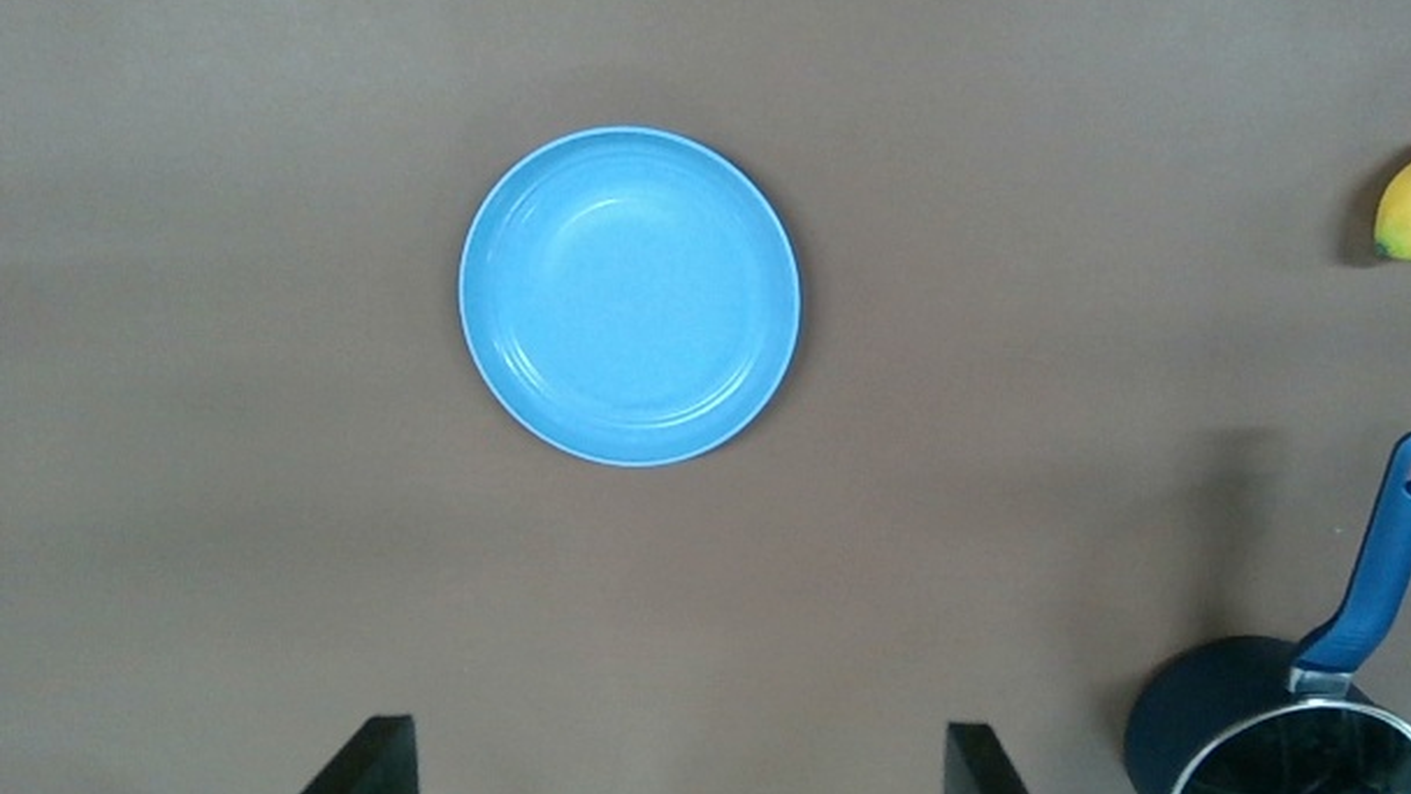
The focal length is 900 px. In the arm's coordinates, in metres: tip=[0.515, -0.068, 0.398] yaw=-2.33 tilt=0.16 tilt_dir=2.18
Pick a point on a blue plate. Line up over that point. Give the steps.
Blue plate: at (627, 272)
Going straight down, the gripper lands at: (744, 339)
Error right in the image: about -0.068 m
Error up in the image: about 0.041 m
Image right, in the arm's axes = (cos(yaw), sin(yaw)) = (cos(-2.33), sin(-2.33)) = (-0.688, -0.725)
Image up, in the arm's axes = (-sin(yaw), cos(yaw)) = (0.725, -0.688)
Move = error right * image right + error up * image up = -0.068 * (-0.688, -0.725) + 0.041 * (0.725, -0.688) = (0.077, 0.021) m
Target = tip + move = (0.515, -0.068) + (0.077, 0.021) = (0.592, -0.047) m
Distance to move = sqrt(0.077^2 + 0.021^2) = 0.080 m
Lined up to begin with (within 0.02 m)? 0.080 >= 0.02, so no
